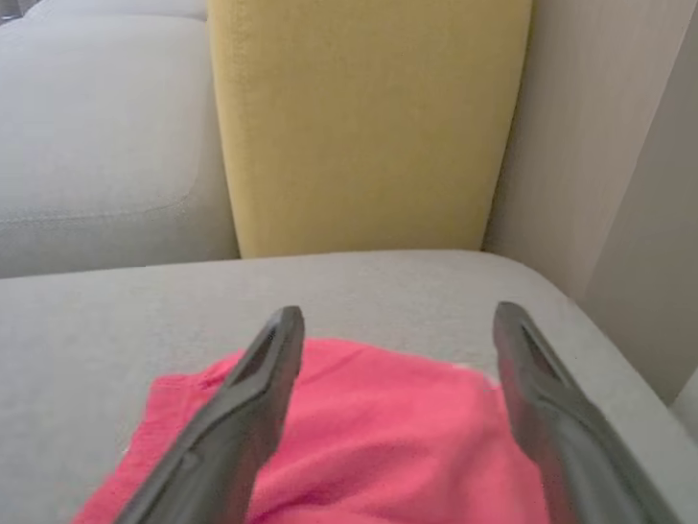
* **measured distance the spot at pixel (328, 59) to the cloth at (372, 455):** 0.364m
* **measured distance the spot at pixel (565, 159) to the spot at pixel (548, 467):** 0.442m
* **measured distance the spot at pixel (81, 249) to the spot at pixel (362, 454):** 0.476m
* **measured distance the spot at pixel (151, 9) to the spot at pixel (597, 360):** 1.708m
* **more distant: the spot at pixel (151, 9) or the spot at pixel (565, 159):** the spot at pixel (151, 9)
* **more distant: the spot at pixel (597, 360) or the cloth at (372, 455):** the spot at pixel (597, 360)
* **the spot at pixel (548, 467) depth (from camera):** 0.072m
